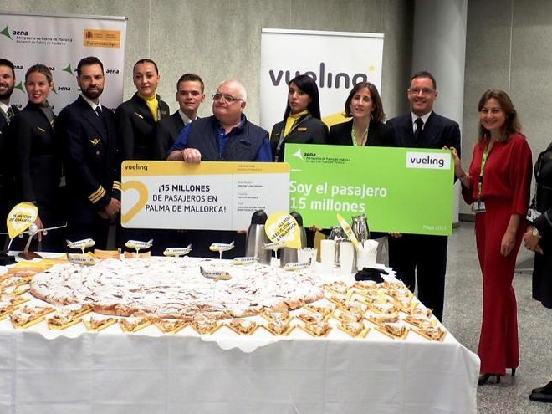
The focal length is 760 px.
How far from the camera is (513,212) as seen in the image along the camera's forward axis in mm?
3782

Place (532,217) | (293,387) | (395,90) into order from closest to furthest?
(293,387), (532,217), (395,90)

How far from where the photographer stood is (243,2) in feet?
25.2

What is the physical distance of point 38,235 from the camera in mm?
4057

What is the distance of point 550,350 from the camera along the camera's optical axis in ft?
15.6

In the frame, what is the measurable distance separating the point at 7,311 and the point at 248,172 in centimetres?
161

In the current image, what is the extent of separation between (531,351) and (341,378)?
2749 mm

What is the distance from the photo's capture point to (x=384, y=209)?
3.92 m

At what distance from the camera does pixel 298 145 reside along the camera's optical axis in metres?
3.92

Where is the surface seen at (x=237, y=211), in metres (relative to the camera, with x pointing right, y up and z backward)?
(-0.20, -0.02, -3.86)

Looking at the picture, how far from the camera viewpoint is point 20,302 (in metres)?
2.65

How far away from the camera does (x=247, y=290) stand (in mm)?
2754

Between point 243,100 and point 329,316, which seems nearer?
point 329,316

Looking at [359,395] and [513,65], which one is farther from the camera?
[513,65]

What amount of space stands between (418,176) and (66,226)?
2.23 metres

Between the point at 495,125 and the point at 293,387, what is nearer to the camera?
the point at 293,387

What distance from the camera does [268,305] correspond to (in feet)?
8.64

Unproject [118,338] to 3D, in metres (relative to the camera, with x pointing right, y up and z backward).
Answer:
(-0.49, -0.41, -2.33)

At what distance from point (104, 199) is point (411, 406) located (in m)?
2.80

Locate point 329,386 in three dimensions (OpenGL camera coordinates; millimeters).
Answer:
(165, -559, -2365)

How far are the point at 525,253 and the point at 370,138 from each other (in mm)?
5243

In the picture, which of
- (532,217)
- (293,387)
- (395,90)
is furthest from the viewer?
(395,90)

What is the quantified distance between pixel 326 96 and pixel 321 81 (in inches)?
4.9
